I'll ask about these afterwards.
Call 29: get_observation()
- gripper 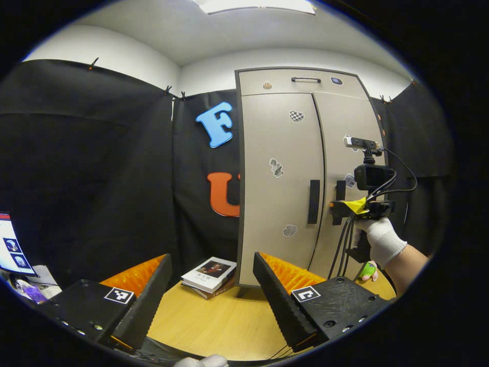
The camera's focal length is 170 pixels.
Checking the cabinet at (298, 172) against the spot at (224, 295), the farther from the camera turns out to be the spot at (224, 295).
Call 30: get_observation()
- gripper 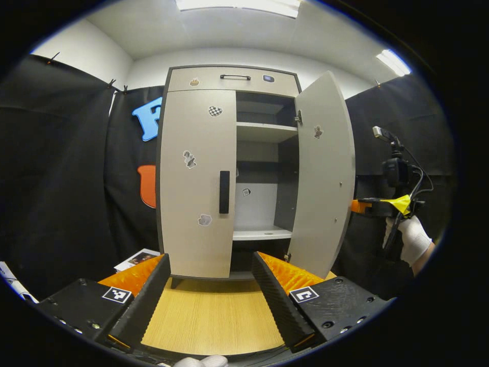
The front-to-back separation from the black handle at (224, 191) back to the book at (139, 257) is thirteen centimetres.
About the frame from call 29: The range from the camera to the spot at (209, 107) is ninety-six centimetres.
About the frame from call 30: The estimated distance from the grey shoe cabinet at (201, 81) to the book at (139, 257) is ninety-six centimetres.
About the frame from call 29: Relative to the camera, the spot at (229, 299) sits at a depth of fifty-seven centimetres.
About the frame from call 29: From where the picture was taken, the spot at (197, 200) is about ninety-nine centimetres away.
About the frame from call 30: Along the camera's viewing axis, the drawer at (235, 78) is forty-eight centimetres out.
